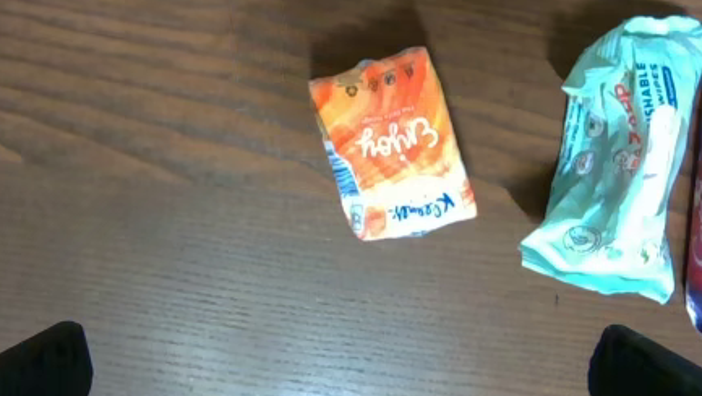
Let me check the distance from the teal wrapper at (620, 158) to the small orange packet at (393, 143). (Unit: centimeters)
9.0 cm.

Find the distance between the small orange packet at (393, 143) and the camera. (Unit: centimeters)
20.6 cm.

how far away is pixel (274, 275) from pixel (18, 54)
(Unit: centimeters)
15.4 cm.

